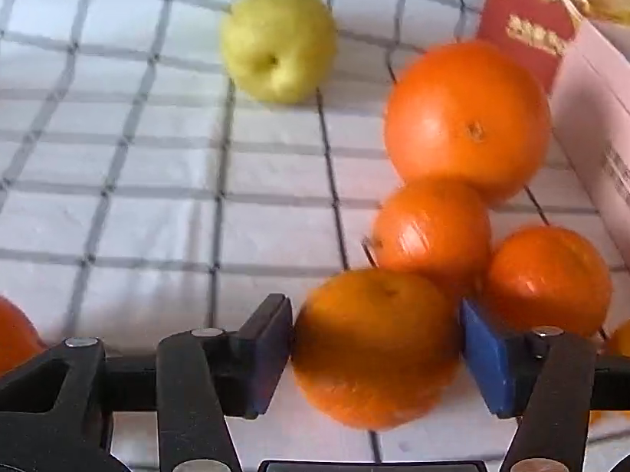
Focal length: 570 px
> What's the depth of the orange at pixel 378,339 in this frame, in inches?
Looks like 5.0 in.
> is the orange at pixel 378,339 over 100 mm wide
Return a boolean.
False
